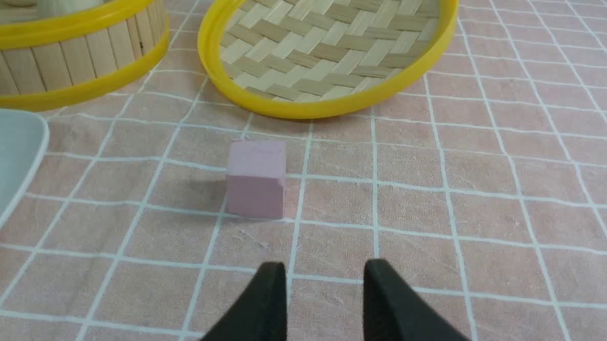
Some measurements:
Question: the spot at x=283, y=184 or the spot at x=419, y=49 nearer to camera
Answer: It looks like the spot at x=283, y=184 is nearer.

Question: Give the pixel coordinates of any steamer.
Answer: x=59, y=54

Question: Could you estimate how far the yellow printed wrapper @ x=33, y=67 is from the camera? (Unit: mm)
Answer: I'd need a view that shows the yellow printed wrapper, and this one doesn't.

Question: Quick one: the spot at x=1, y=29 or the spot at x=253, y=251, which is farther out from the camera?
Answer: The spot at x=1, y=29 is the more distant one.

